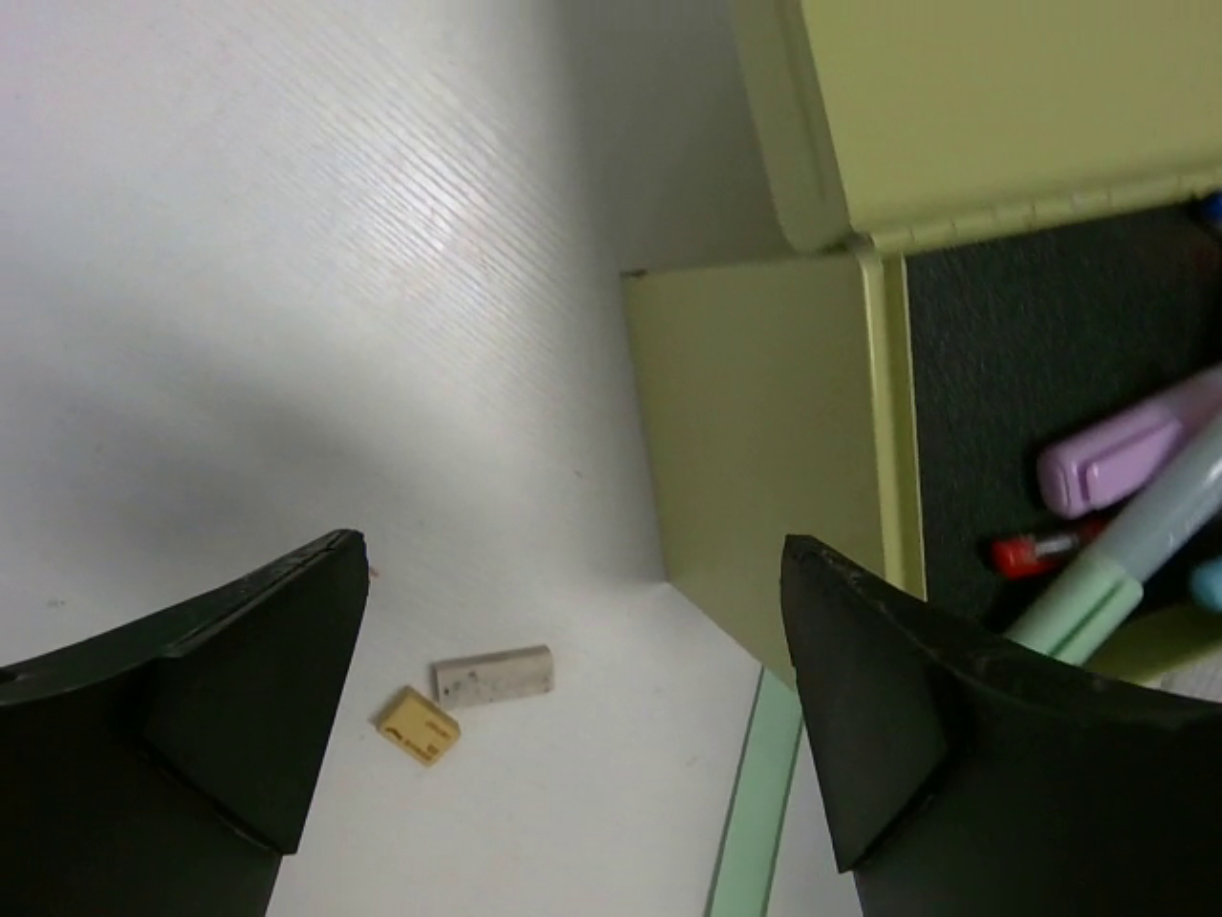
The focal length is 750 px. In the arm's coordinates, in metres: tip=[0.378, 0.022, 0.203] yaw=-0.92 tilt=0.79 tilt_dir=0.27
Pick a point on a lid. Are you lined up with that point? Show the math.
Lid: pixel (965, 109)
Where the gripper would land if it went straight down: (435, 437)
Offset right in the image ≈ 0.116 m
Offset up in the image ≈ 0.100 m
Image right, in the arm's axes = (cos(yaw), sin(yaw)) = (cos(-0.92), sin(-0.92)) = (0.606, -0.796)
Image up, in the arm's axes = (-sin(yaw), cos(yaw)) = (0.796, 0.606)
Move = offset right × image right + offset up × image up = 0.116 × (0.606, -0.796) + 0.100 × (0.796, 0.606) = (0.150, -0.032) m
Target = tip + move = (0.378, 0.022) + (0.150, -0.032) = (0.528, -0.010) m
Length of the move = √(0.150² + (-0.032)²) = 0.153 m
Lined up (within 0.02 m)? 0.153 ≥ 0.02, so no
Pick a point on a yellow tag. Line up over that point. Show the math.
Yellow tag: pixel (417, 725)
Where the gripper would land if it went straight down: (435, 437)
Offset right in the image ≈ -0.014 m
Offset up in the image ≈ -0.129 m
Image right, in the arm's axes = (cos(yaw), sin(yaw)) = (cos(-0.92), sin(-0.92)) = (0.606, -0.796)
Image up, in the arm's axes = (-sin(yaw), cos(yaw)) = (0.796, 0.606)
Move = offset right × image right + offset up × image up = -0.014 × (0.606, -0.796) + (-0.129) × (0.796, 0.606) = (-0.111, -0.067) m
Target = tip + move = (0.378, 0.022) + (-0.111, -0.067) = (0.267, -0.045) m
Length of the move = √((-0.111)² + (-0.067)²) = 0.130 m
Lined up to begin with (within 0.02 m)? 0.130 ≥ 0.02, so no
